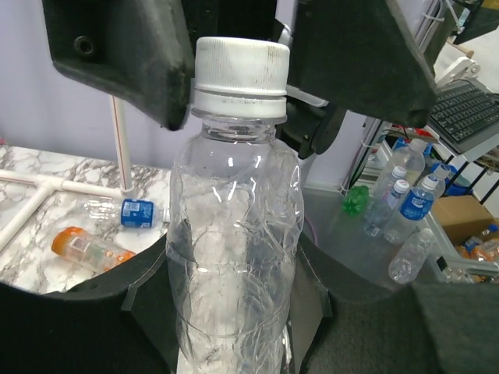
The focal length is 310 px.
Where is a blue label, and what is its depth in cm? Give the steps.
Location: (137, 212)
Endpoints: (121, 212), (153, 215)
Size in pixels = sqrt((153 - 121)**2 + (215 - 212)**2) = 32 px
Real size ~ 7.0 cm
Depth = focal length * real size / size in pixels = 310 * 7.0 / 32 = 67.8 cm
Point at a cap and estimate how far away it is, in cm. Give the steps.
Location: (242, 73)
Endpoints: (238, 116), (244, 39)
Size in pixels = sqrt((244 - 238)**2 + (116 - 39)**2) = 77 px
Real size ~ 2.1 cm
Depth = focal length * real size / size in pixels = 310 * 2.1 / 77 = 8.5 cm
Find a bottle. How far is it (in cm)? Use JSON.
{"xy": [404, 268], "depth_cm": 73.7}
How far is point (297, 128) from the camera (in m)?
0.454
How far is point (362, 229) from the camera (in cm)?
86.8
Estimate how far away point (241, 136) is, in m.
0.094
